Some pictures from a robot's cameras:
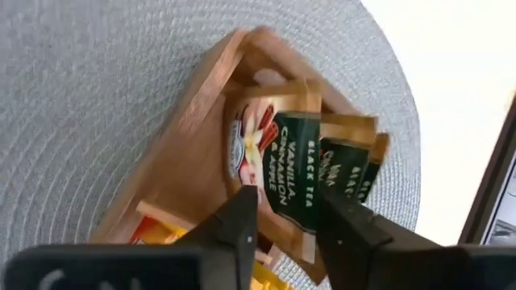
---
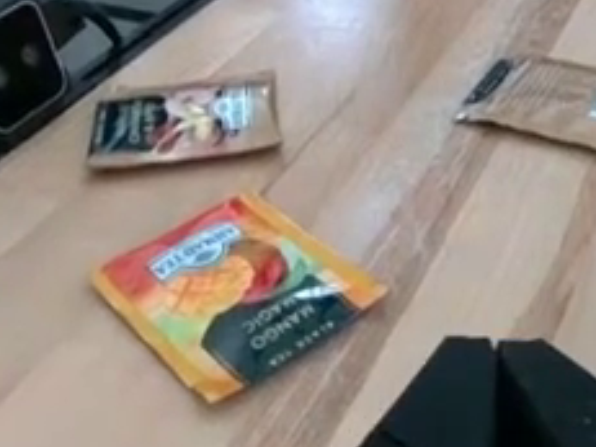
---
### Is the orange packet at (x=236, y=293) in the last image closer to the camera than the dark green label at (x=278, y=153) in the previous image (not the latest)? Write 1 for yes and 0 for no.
0

